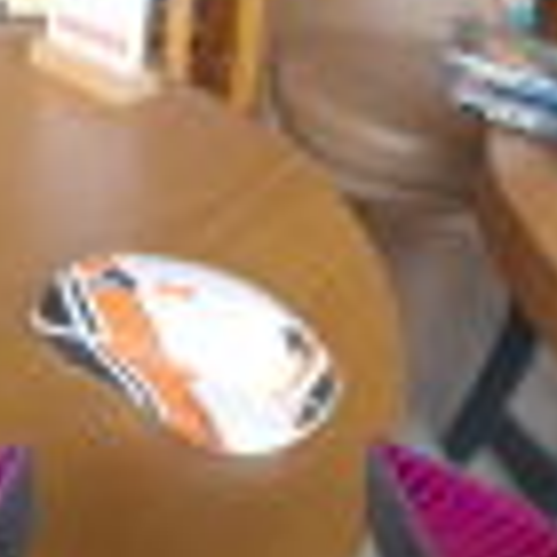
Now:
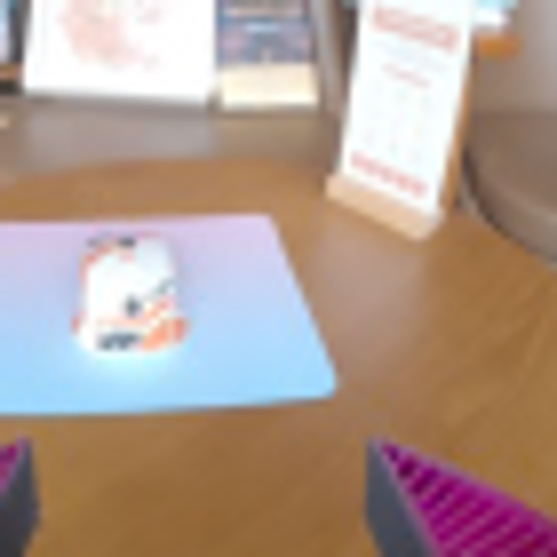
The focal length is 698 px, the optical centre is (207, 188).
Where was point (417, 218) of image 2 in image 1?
[119, 81]
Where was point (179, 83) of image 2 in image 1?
out of view
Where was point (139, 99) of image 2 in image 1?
out of view
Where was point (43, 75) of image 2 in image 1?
out of view
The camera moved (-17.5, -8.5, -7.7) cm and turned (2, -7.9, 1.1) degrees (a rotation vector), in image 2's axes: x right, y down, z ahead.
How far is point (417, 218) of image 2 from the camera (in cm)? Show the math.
In image 1: (119, 81)
Lens distortion: too large to triangulate
Estimated depth ≈ 58.3 cm
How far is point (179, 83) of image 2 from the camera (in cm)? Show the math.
In image 1: out of view, so can't triangulate
Estimated depth ≈ 105.9 cm
